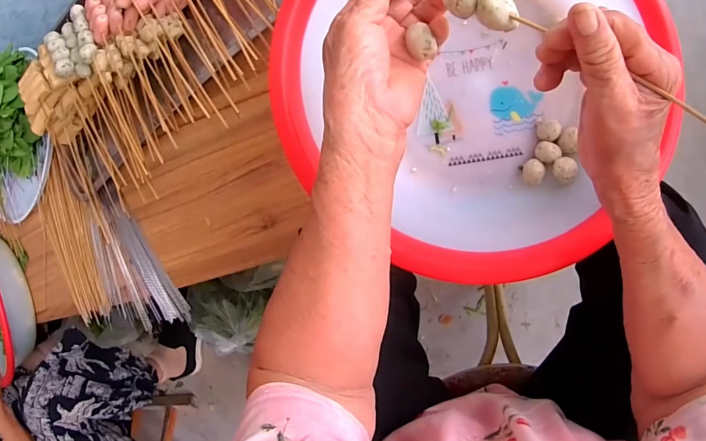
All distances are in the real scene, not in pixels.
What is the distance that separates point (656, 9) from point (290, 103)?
13.83 inches

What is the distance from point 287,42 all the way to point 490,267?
0.874 ft

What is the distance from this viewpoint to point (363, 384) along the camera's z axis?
29.3 cm

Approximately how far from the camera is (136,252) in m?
0.575

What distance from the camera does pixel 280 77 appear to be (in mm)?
356

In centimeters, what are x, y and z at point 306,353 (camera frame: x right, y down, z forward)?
(-3.2, 9.2, 27.4)

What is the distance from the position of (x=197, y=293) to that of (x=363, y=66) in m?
0.700

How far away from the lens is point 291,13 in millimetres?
347

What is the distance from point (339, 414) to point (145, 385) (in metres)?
0.596

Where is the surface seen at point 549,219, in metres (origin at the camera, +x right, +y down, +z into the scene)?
(0.199, 0.004, 0.388)

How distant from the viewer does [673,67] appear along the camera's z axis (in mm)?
157

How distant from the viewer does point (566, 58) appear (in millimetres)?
205

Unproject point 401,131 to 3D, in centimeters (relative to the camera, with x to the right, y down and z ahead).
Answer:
(3.2, -5.8, 26.6)

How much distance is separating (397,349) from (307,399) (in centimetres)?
12.9

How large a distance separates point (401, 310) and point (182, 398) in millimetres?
842

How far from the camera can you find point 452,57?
1.380ft

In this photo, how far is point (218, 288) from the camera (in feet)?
2.514

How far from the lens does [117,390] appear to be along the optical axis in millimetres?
596
